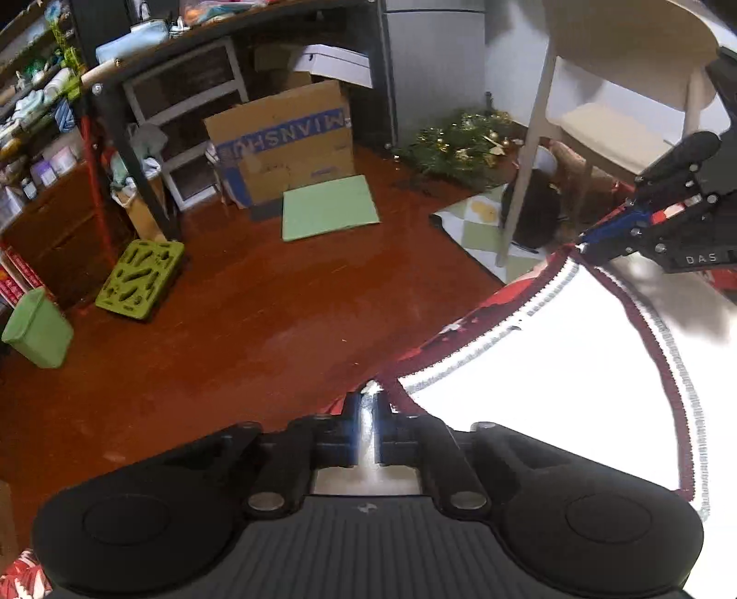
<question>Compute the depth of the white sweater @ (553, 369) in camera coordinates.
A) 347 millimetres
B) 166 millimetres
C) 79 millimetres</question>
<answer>B</answer>
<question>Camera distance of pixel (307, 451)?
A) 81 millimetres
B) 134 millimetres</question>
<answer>A</answer>
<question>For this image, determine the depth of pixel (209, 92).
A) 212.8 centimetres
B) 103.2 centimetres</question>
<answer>B</answer>
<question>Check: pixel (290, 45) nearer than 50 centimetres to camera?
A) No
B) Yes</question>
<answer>A</answer>
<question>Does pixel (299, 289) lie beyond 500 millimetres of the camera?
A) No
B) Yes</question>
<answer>B</answer>
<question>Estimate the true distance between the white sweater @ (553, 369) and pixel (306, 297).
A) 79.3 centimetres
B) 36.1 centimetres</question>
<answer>A</answer>
